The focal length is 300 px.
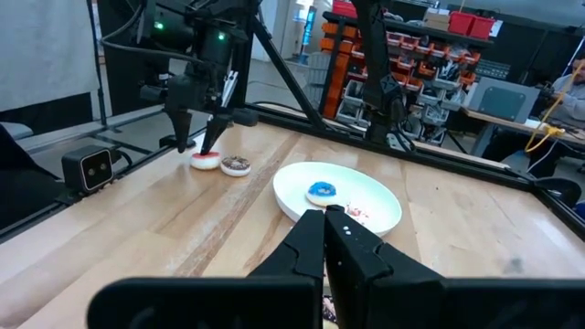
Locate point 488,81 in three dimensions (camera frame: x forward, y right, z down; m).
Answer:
(1.964, 1.295, -0.562)

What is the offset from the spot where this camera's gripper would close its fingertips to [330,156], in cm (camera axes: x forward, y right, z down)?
(51.9, 6.6, -3.8)

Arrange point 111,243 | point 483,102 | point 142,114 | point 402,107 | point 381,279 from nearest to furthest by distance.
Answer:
1. point 381,279
2. point 111,243
3. point 402,107
4. point 483,102
5. point 142,114

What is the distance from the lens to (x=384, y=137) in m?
0.71

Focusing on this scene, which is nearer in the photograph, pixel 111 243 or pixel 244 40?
pixel 111 243

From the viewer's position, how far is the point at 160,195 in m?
0.40

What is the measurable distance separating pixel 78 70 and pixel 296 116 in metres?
2.05

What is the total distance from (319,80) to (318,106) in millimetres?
224

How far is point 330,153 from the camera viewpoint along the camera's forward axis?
65.0cm

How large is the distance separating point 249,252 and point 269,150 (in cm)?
29.5

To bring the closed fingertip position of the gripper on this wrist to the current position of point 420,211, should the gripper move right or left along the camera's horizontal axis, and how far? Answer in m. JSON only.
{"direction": "right", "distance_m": 0.199}

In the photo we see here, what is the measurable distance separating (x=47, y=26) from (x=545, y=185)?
8.243ft

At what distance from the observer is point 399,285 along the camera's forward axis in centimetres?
4.5

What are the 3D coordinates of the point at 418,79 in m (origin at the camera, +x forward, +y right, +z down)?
(2.057, 0.861, -0.599)

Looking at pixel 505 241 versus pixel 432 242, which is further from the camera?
pixel 505 241

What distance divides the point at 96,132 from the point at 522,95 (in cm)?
302.8

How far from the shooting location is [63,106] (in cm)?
202.6

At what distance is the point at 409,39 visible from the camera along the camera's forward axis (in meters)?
1.99

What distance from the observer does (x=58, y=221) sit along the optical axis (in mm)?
317

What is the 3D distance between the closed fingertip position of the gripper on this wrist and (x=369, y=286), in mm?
53

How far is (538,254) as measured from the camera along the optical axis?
439mm

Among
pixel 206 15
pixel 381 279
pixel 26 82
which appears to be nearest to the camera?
pixel 381 279

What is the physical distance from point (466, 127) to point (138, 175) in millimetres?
2343

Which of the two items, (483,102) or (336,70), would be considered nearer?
(483,102)

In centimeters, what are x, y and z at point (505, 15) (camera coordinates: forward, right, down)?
(342.3, 245.0, -175.6)

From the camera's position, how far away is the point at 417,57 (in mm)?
2020

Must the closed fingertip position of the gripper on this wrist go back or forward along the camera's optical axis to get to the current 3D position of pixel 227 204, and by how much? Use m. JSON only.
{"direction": "forward", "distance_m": 0.297}
